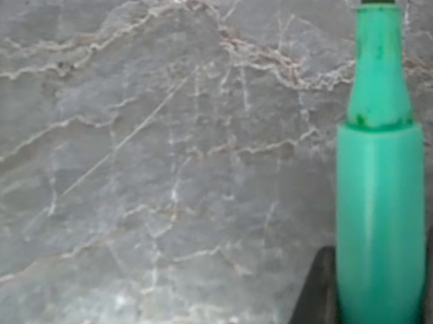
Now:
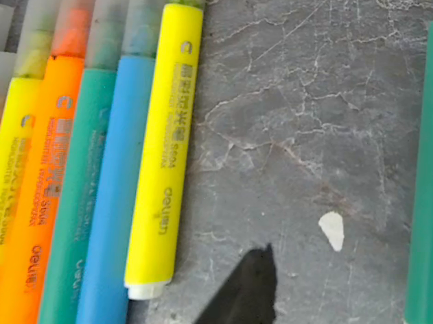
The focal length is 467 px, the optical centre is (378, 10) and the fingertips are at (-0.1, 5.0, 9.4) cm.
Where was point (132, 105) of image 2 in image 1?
out of view
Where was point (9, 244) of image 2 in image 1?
out of view
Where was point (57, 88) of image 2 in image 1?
out of view
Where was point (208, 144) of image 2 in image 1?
out of view
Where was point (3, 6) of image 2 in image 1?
out of view
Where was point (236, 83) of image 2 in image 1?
[28, 240]
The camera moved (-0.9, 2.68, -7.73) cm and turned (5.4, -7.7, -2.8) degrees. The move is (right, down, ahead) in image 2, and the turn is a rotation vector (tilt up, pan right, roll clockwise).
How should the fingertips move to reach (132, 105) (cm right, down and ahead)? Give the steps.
In image 1: out of view, so can't triangulate
Depth ≈ 17.5 cm
Right of the camera ≈ -9.3 cm
Down from the camera ≈ 3.4 cm
From the fingertips = (right, down, depth) - fingertips = (-9.3, 3.4, 17.5) - (-0.1, 5.0, 9.4) = (-9.2, -1.6, 8.1) cm
Is that point where the fingertips would close? no
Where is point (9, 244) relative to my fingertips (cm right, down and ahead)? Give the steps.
In image 1: out of view, so can't triangulate
Depth ≈ 17.0 cm
Right of the camera ≈ -13.5 cm
Down from the camera ≈ 8.0 cm
From the fingertips = (right, down, depth) - fingertips = (-13.5, 8.0, 17.0) - (-0.1, 5.0, 9.4) = (-13.4, 3.0, 7.6) cm
Is that point where the fingertips would close? no
